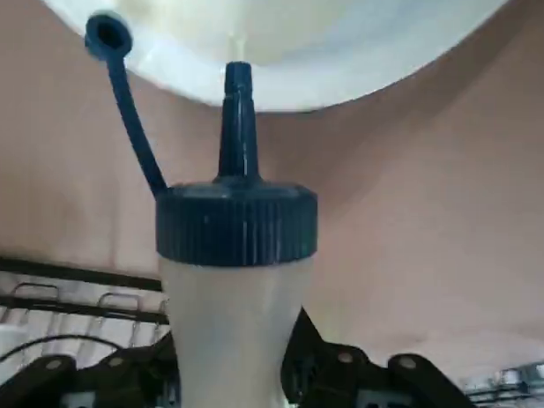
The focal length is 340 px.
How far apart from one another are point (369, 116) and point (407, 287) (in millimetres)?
261

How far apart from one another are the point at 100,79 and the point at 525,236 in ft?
1.11

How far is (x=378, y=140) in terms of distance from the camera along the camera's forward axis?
204mm

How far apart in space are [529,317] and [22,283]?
24.95 inches

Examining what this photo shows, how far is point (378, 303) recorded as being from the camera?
42.8cm

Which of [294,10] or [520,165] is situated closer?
[294,10]

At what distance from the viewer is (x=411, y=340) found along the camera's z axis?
568mm

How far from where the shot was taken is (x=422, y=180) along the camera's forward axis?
233 mm

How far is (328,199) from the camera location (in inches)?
9.95

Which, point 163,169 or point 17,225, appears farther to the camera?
point 17,225

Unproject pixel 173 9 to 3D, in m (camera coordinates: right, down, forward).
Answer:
(-0.041, -0.080, 0.140)

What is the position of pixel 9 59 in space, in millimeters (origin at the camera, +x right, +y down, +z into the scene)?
(-129, -71, 166)

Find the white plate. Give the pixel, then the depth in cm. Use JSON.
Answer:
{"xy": [339, 70], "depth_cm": 14.9}

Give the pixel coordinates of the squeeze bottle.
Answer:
[237,335]

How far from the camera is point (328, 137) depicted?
0.20 m

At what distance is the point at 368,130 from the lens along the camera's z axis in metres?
0.20

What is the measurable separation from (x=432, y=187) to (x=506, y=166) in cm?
4.6

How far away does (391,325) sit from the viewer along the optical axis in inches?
19.64

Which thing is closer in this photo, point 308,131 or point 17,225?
point 308,131
